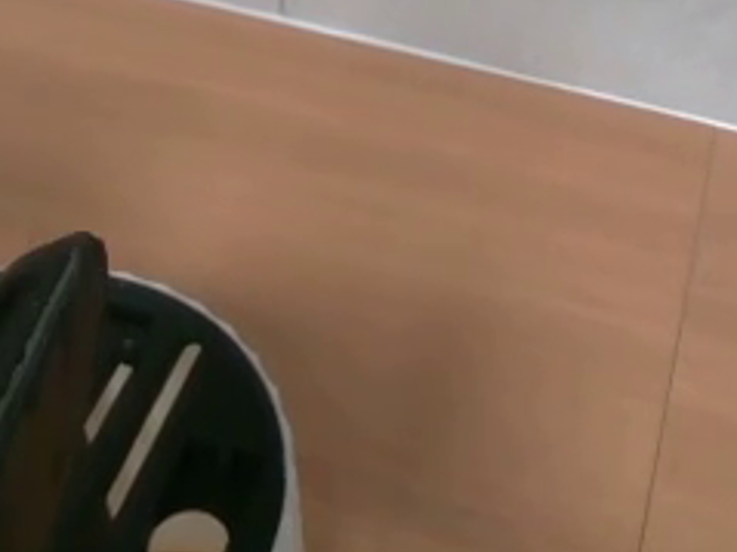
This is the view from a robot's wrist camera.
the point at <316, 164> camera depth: 63.8 cm.
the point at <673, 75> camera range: 62.9 cm.
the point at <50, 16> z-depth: 73.7 cm.
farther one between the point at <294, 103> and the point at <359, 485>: The point at <294, 103>.
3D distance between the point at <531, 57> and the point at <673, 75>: 9.1 cm.
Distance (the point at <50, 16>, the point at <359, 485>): 44.7 cm.
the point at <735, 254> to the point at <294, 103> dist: 30.1 cm.
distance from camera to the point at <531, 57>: 65.5 cm.
